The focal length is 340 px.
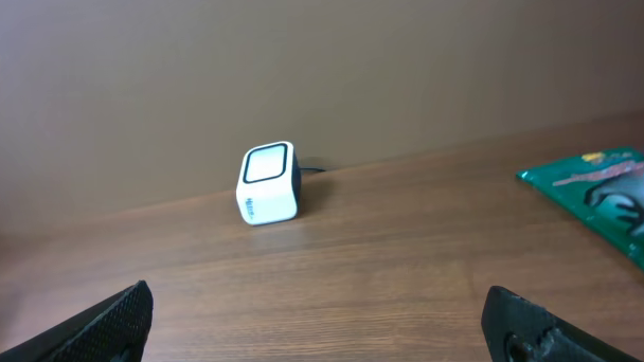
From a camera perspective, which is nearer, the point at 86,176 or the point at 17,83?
the point at 17,83

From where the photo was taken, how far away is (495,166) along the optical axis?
508 millimetres

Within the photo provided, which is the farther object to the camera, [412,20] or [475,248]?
[412,20]

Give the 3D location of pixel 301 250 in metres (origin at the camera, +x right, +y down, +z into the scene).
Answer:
(-0.027, 0.091, 0.452)

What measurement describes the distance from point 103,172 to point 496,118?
768 millimetres

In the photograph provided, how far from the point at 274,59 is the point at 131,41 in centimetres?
25.0

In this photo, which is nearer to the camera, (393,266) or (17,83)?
(393,266)

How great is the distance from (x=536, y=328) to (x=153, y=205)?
778mm

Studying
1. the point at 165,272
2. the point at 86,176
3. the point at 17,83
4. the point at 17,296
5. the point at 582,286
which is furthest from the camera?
the point at 86,176

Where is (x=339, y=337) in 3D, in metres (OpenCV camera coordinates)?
(0.016, 0.143, 0.316)

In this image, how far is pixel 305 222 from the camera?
0.508 m

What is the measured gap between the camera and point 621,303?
275mm

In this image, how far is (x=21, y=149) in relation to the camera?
0.707 metres

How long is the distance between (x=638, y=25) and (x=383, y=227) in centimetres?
46.3

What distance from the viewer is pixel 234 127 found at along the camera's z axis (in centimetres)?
63.1

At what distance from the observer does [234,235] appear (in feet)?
1.742

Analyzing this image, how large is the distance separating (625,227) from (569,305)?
0.106 meters

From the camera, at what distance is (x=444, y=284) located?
13.35 inches

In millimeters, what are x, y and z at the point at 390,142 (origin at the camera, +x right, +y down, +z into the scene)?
(121, -69, 612)

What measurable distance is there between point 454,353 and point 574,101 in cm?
48.0

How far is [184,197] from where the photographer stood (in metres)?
0.717

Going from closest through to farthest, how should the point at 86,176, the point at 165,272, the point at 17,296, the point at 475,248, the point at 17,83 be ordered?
the point at 475,248, the point at 165,272, the point at 17,296, the point at 17,83, the point at 86,176

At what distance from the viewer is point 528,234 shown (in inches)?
14.48
